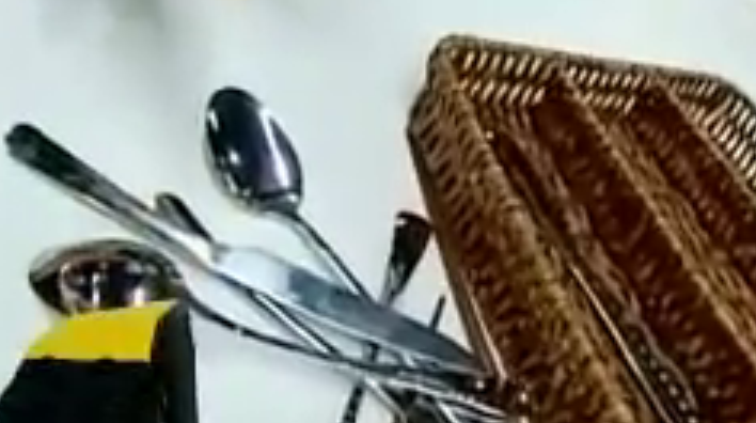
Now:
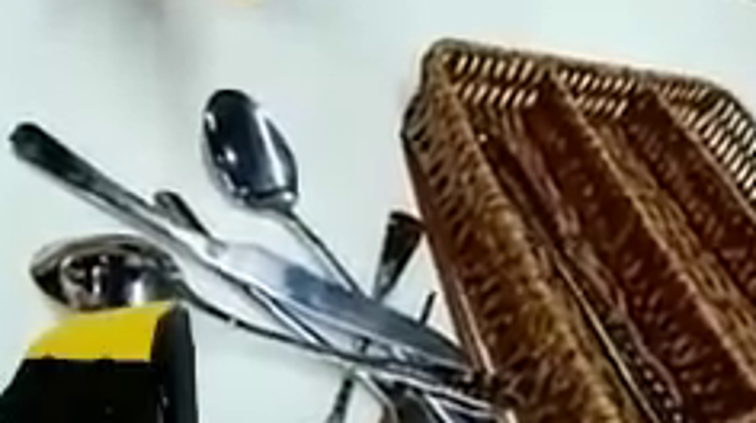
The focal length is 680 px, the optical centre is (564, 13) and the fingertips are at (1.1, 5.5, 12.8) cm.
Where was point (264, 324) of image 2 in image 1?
[270, 331]
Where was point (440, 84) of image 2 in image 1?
[447, 81]
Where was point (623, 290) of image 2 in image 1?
[635, 291]
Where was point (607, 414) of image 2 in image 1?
[624, 422]
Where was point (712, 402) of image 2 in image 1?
[730, 405]
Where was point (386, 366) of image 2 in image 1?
[395, 374]
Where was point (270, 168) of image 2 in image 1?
[274, 168]
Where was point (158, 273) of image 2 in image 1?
[159, 280]
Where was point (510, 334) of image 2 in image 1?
[523, 339]
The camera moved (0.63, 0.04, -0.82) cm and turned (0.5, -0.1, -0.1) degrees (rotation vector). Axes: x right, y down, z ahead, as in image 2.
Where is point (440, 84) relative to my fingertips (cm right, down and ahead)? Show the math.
Match in image 1: (447, 81)
Lens distortion: small
With the camera's turn undone = (447, 81) rotated by (-0.5, 0.1, 0.1) degrees = (448, 87)
Parallax in x = 448 − 440 = 8 px, too small to triangulate
Depth by eye ≈ 35.1 cm
Right of the camera ≈ -6.5 cm
Down from the camera ≈ 3.8 cm
Offset = (right, down, depth) − fingertips = (-6.5, 3.8, 35.1) − (1.1, 5.5, 12.8) = (-7.6, -1.7, 22.3) cm
Between the fingers? no
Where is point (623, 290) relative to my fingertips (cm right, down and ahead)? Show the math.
Match in image 1: (635, 291)
Lens distortion: too large to triangulate
Depth by eye ≈ 32.8 cm
Right of the camera ≈ 3.0 cm
Down from the camera ≈ 14.2 cm
Offset = (right, down, depth) − fingertips = (3.0, 14.2, 32.8) − (1.1, 5.5, 12.8) = (1.9, 8.7, 20.0) cm
Between the fingers? no
